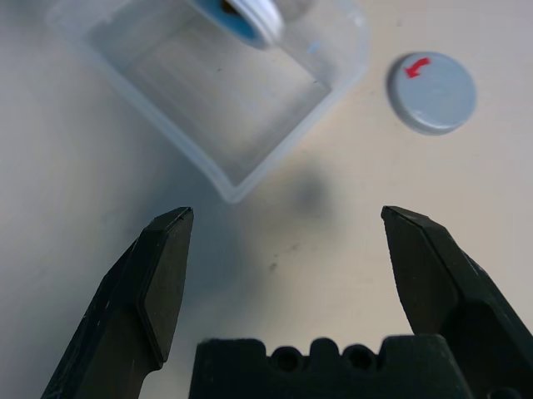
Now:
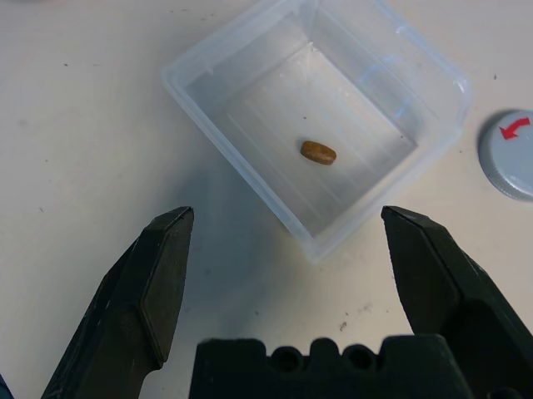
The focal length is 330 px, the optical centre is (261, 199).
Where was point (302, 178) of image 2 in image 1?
[221, 129]
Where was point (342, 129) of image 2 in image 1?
[258, 79]
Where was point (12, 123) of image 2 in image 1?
out of view
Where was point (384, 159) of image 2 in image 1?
[300, 104]
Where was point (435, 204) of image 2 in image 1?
[352, 145]
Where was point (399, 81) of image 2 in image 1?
[309, 28]
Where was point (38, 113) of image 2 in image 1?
out of view
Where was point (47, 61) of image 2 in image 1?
out of view
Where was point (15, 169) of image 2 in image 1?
out of view
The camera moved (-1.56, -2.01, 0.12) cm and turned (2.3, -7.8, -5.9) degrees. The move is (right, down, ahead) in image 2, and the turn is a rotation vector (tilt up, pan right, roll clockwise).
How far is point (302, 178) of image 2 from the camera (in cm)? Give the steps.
Same point in image 1: (221, 129)
Lens distortion: small
Without the rotation = (221, 129) rotated by (-2.3, 7.8, 5.9) degrees = (273, 142)
Parallax in y = 142 - 178 = -36 px
Pixels from centre = 142 - 199 = -57 px
Depth = (focal length × move down - pixels from centre × move ahead) / parallax = (330 × (-2.01) - (-57) × 0.12) / (-36) = (-663.3 - (-6.84)) / (-36) = -656.46 / (-36) = 18.2 cm
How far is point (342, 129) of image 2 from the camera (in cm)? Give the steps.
Same point in image 1: (258, 79)
Lens distortion: small
Without the rotation = (258, 79) rotated by (-2.3, 7.8, 5.9) degrees = (315, 95)
Parallax in y = 95 - 129 = -34 px
Pixels from centre = 95 - 199 = -104 px
Depth = (focal length × move down - pixels from centre × move ahead) / parallax = (330 × (-2.01) - (-104) × 0.12) / (-34) = (-663.3 - (-12.48)) / (-34) = -650.82 / (-34) = 19.1 cm
